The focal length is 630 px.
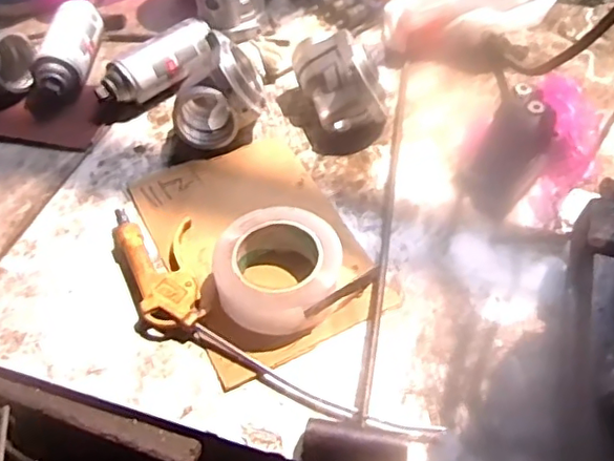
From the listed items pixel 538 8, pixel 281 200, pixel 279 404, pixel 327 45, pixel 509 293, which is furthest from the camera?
pixel 538 8

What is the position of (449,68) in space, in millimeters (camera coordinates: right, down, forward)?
(189, -214, 817)

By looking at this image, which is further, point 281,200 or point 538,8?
point 538,8

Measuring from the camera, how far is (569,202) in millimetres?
678

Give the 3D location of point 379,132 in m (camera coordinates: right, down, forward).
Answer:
(0.089, -0.119, 0.761)

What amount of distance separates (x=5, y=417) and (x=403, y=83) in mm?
583

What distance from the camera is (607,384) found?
0.44 meters

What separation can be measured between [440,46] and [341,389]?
48.6cm

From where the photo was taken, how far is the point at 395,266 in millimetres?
633

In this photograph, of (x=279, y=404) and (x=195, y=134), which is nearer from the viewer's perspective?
(x=279, y=404)

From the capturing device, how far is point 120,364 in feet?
1.86

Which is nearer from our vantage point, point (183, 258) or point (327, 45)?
point (183, 258)

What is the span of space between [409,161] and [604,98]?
286mm

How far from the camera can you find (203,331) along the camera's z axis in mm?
584

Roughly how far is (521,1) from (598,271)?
47.1 cm

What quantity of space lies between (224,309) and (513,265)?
0.29 metres

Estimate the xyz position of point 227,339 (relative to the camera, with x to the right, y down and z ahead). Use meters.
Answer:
(-0.072, 0.100, 0.576)

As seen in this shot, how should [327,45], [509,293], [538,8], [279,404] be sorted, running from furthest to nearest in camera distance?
[538,8] > [327,45] > [509,293] > [279,404]

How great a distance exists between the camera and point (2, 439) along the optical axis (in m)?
0.54

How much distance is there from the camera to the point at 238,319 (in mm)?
585

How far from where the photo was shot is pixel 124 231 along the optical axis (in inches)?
24.93

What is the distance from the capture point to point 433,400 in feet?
1.77

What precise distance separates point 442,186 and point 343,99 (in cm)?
15.2
